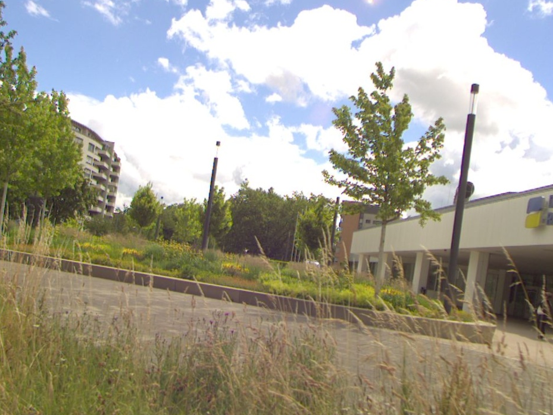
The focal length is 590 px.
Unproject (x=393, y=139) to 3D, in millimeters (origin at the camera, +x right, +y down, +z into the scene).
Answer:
(2675, -1490, 13917)

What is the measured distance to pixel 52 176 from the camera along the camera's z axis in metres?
25.4

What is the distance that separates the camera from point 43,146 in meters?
21.5

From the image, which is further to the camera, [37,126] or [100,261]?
[37,126]

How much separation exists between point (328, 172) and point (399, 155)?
1.90 metres

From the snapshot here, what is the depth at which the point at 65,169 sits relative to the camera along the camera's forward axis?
26557mm

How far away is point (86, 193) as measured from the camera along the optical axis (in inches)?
2656

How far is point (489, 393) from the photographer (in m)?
7.30

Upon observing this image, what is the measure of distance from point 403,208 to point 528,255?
19.4m

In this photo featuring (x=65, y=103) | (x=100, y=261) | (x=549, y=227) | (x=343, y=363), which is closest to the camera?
(x=343, y=363)

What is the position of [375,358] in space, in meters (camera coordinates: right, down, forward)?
(1.46, 2.16, 8.70)

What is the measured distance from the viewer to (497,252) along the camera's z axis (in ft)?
108

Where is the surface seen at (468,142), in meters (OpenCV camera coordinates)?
(4.96, -1.59, 15.80)

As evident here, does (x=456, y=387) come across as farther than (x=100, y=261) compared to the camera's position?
No

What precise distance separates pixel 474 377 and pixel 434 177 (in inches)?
315

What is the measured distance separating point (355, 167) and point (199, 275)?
17.3ft

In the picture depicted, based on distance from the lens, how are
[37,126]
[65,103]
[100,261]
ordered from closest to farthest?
1. [100,261]
2. [37,126]
3. [65,103]

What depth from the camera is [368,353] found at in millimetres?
9092

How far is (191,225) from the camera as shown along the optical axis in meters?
59.6

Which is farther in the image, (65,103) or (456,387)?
(65,103)

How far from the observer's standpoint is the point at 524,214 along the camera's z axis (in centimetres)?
2732

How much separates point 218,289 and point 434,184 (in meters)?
6.28

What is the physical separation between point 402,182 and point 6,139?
43.5 feet
